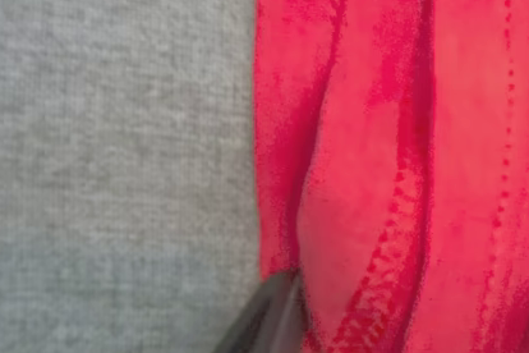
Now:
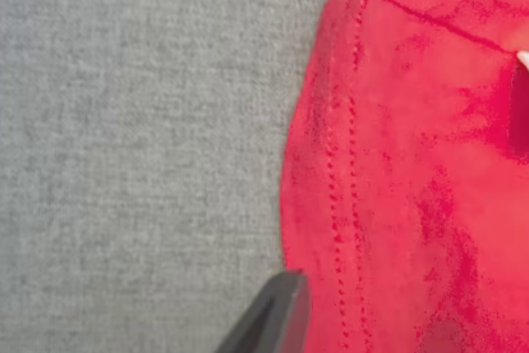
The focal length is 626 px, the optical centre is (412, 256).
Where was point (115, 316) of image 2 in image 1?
[29, 220]
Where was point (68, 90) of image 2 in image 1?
out of view
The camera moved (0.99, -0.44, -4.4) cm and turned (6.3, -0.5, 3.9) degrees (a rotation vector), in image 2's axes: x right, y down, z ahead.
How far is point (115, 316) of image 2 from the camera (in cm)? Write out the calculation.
Same point in image 1: (29, 220)
Lens distortion: too large to triangulate
Depth by eye ~ 13.0 cm
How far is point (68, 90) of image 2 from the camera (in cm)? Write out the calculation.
Same point in image 1: out of view, so can't triangulate
Depth by eye ~ 13.4 cm
